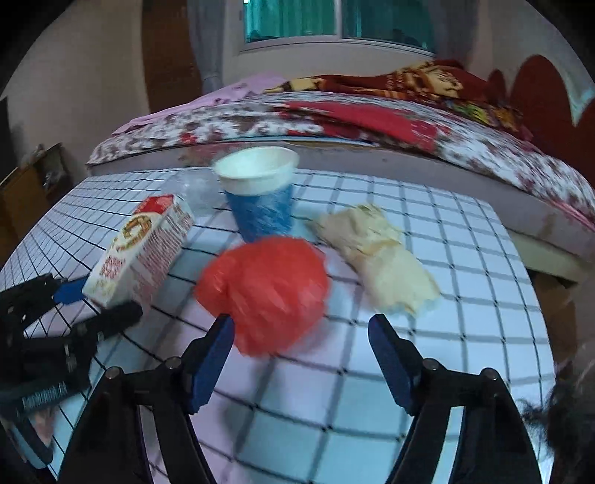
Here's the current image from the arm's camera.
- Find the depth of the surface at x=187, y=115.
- 42.3 cm
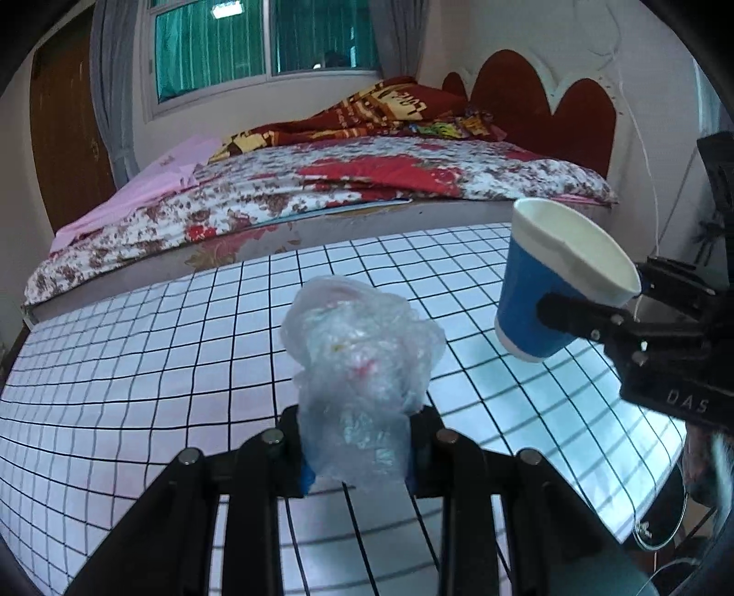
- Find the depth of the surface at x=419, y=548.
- 14.1 cm
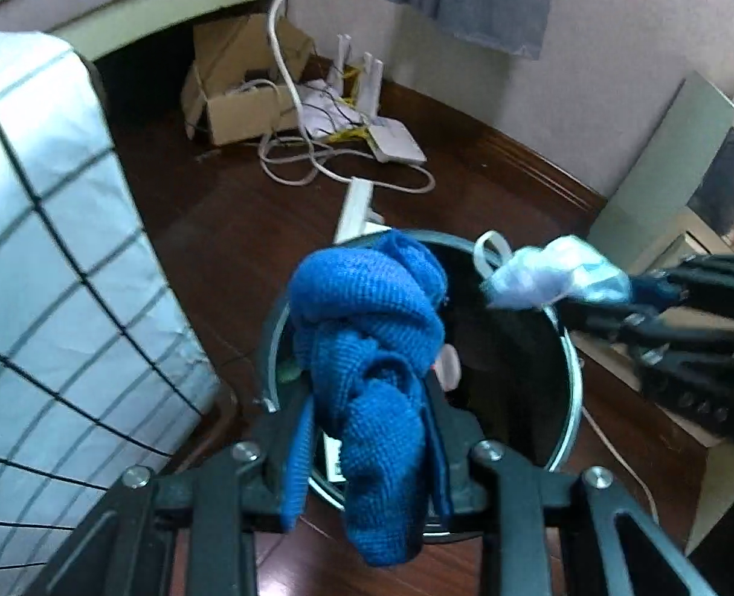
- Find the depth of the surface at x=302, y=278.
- 11.0 cm
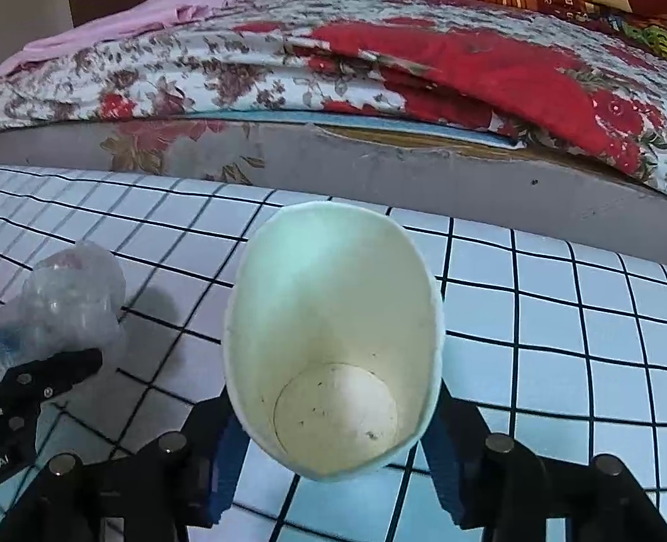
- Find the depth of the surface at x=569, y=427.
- 15.4 cm
